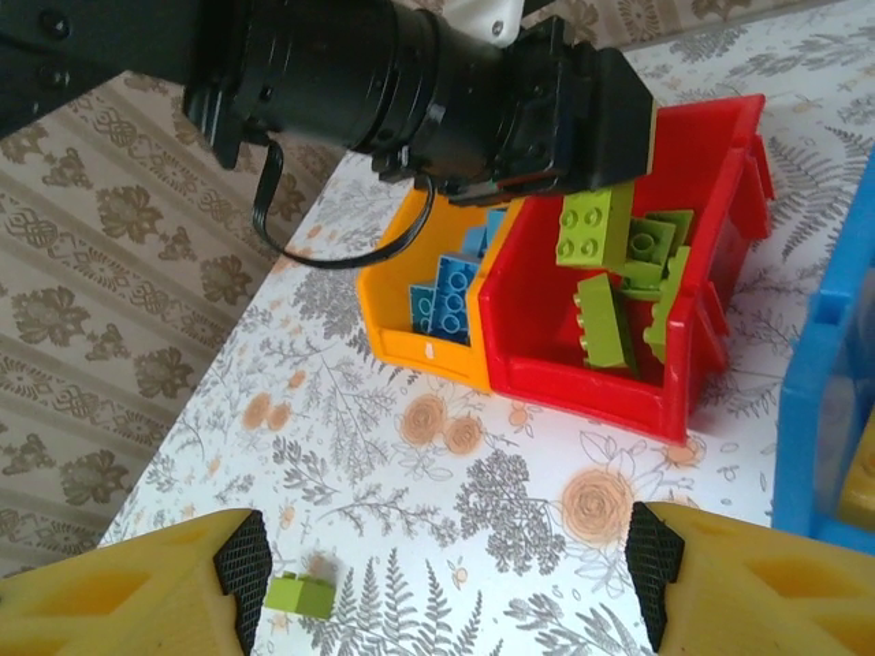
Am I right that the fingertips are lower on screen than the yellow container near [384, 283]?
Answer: Yes.
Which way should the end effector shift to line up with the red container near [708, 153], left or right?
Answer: Right.
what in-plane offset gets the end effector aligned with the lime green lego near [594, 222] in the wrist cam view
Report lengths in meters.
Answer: Right 0.08 m and up 0.00 m.
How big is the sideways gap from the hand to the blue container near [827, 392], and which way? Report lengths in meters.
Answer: Right 0.12 m.
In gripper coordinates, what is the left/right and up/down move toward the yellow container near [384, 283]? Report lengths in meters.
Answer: Left 0.04 m and down 0.07 m.
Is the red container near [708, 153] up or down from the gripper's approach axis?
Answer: Up.
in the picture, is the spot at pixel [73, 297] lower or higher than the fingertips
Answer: Higher.
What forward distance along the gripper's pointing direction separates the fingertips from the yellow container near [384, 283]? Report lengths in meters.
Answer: 0.31 m.
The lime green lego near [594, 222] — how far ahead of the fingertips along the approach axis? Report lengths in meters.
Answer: 0.20 m.
